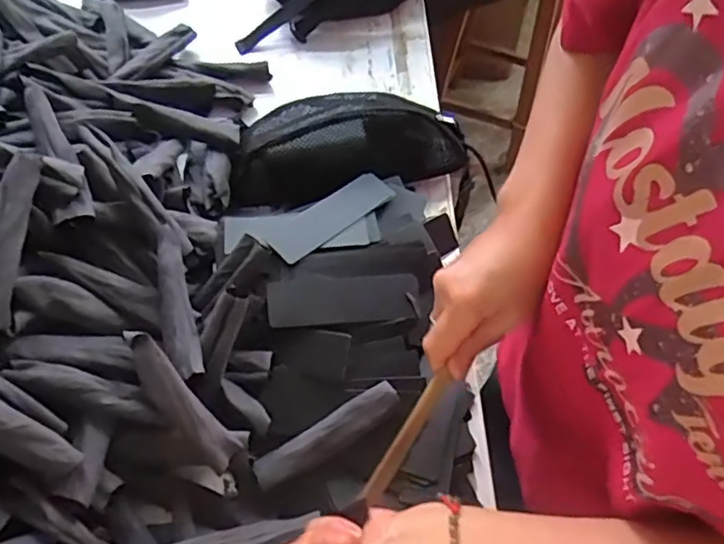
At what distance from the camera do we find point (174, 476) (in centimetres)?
60.4

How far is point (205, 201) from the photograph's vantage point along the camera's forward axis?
70.0 cm

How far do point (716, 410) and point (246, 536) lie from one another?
41.6cm

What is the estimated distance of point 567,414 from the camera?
1.411 ft

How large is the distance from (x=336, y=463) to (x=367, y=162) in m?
0.361

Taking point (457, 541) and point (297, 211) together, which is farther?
point (297, 211)

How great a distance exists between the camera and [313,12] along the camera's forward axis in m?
0.886

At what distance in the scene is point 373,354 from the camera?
24.60 inches

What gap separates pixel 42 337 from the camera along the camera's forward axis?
1.812 ft

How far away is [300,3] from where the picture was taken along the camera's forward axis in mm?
885

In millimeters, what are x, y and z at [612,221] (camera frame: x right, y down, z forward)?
(127, -26, 317)

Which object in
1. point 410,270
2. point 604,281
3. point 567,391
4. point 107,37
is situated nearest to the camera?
point 604,281

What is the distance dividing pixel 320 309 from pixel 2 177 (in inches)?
12.06

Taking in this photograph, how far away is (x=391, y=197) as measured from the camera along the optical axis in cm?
70.4

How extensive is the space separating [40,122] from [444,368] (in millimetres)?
449

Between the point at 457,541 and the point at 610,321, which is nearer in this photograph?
the point at 610,321

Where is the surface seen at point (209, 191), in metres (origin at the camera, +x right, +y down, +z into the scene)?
(-0.172, -0.091, 0.706)

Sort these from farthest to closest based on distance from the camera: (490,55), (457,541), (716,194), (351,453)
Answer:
(490,55)
(351,453)
(457,541)
(716,194)

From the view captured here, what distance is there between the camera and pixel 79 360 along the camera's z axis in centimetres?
55.4

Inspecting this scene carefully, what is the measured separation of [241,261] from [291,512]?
24.5 cm

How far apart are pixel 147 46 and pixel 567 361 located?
0.707 meters

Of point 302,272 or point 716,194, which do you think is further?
point 302,272

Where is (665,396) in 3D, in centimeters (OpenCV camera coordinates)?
(14.2, 5.8, 29.3)
